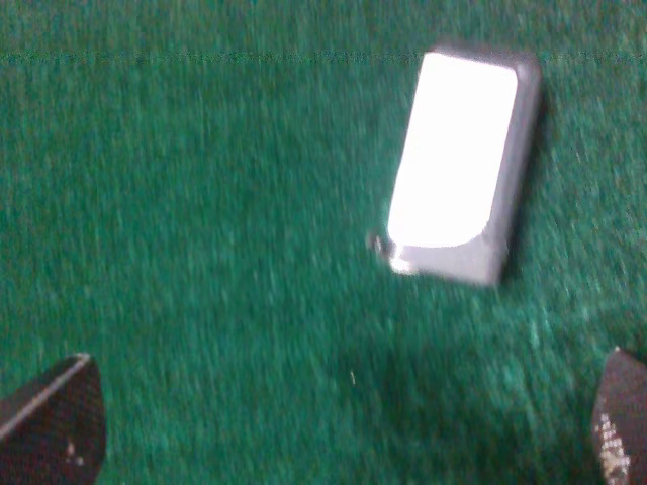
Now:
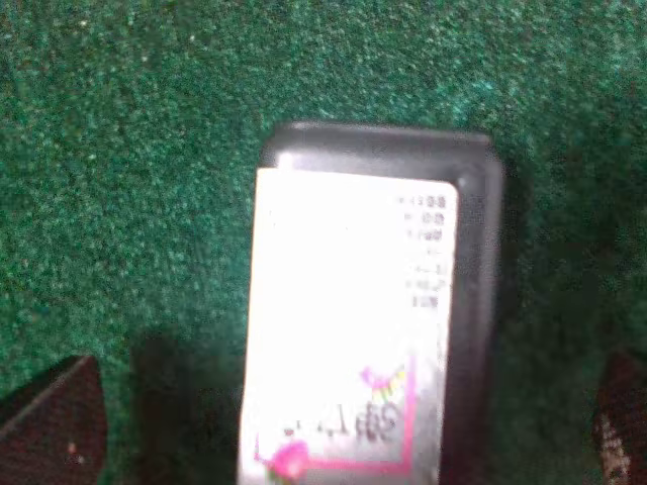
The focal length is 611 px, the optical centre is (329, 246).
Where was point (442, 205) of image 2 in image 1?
[508, 90]
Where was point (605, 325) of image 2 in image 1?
[599, 202]
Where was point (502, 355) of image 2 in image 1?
[536, 211]
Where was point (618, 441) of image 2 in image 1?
on the gripper
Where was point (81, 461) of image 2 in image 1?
on the gripper
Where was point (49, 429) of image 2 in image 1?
on the gripper
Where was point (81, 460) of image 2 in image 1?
on the gripper
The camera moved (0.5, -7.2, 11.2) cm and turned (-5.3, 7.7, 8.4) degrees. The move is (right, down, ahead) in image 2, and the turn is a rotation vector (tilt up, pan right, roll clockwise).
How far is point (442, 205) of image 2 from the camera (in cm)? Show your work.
In image 1: (508, 90)
Lens distortion: small
Corrected for the turn = (508, 90) rotated by (5.3, -7.7, -8.4) degrees = (397, 15)
Shift in y = 15 - 205 = -190 px
Pixels from centre = 15 - 246 = -231 px
Depth = (focal length * move down - pixels from centre * move ahead) / shift = (611 * (-7.2) - (-231) * 11.2) / (-190) = (-4399.2 - (-2587.2)) / (-190) = -1812 / (-190) = 9.5 cm
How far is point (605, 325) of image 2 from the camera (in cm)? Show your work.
In image 1: (599, 202)
Lens distortion: small
Corrected for the turn = (599, 202) rotated by (5.3, -7.7, -8.4) degrees = (496, 116)
Shift in y = 116 - 325 = -209 px
Pixels from centre = 116 - 246 = -130 px
Depth = (focal length * move down - pixels from centre * move ahead) / shift = (611 * (-7.2) - (-130) * 11.2) / (-209) = (-4399.2 - (-1456)) / (-209) = -2943.2 / (-209) = 14.1 cm
